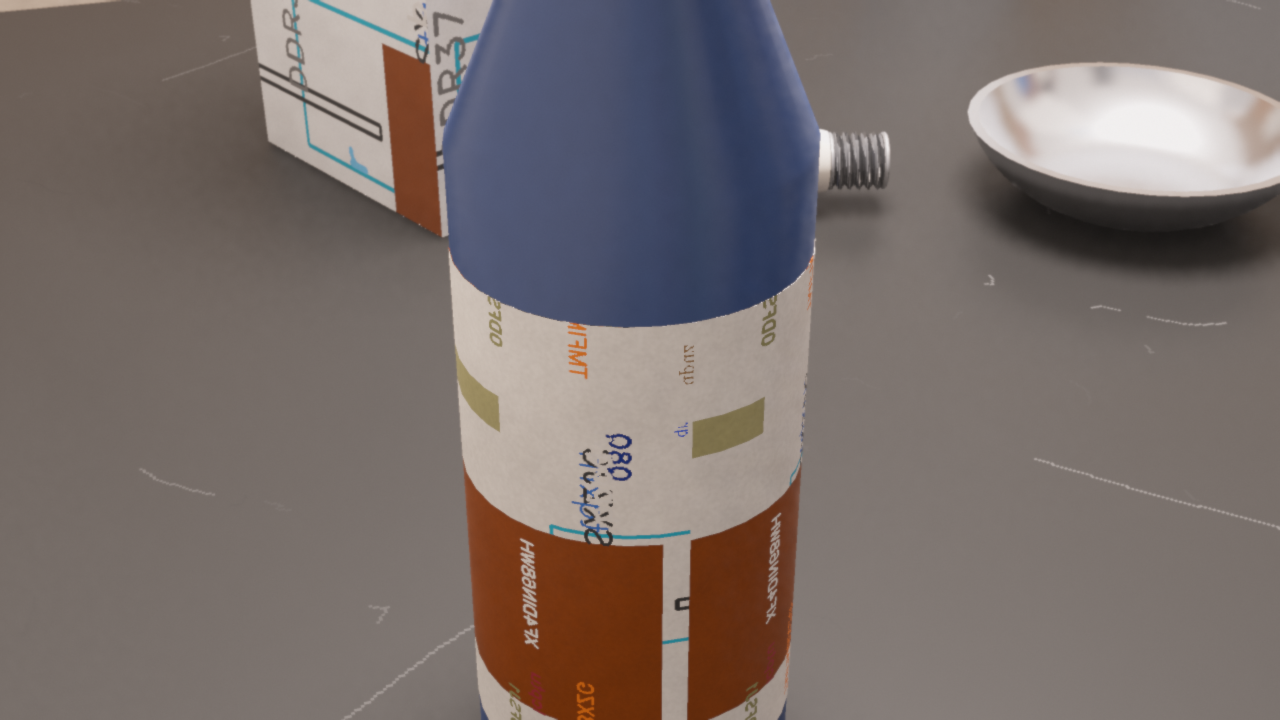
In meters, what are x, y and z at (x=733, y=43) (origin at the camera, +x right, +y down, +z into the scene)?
(0.012, -0.041, 0.211)

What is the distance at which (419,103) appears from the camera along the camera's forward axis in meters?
0.44

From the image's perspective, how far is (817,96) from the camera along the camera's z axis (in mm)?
550

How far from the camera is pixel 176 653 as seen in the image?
0.31 metres

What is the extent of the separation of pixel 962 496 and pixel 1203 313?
0.11m

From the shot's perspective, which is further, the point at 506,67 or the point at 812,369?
the point at 812,369

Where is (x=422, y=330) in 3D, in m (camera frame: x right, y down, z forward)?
(-0.055, -0.007, 0.416)

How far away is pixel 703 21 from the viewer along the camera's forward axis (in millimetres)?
208

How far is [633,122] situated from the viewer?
0.683ft

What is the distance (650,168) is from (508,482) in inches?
2.21

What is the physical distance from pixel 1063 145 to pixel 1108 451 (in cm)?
16.0

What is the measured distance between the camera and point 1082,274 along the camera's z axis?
1.450 feet

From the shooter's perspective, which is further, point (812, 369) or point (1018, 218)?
point (1018, 218)

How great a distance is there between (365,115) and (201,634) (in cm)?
19.4

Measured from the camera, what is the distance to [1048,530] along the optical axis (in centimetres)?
34.5

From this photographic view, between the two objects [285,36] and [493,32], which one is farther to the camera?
[285,36]

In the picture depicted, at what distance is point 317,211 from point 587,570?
26.0 centimetres

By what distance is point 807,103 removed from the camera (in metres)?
0.23

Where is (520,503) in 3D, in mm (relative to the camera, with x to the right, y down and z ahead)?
(-17, 21, 240)

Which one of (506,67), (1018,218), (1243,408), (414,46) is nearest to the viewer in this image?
(506,67)

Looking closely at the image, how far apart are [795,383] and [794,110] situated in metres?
0.04

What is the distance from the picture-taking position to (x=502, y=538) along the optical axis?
0.811 feet

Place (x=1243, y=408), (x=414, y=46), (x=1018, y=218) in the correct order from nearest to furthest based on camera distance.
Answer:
(x=1243, y=408), (x=414, y=46), (x=1018, y=218)
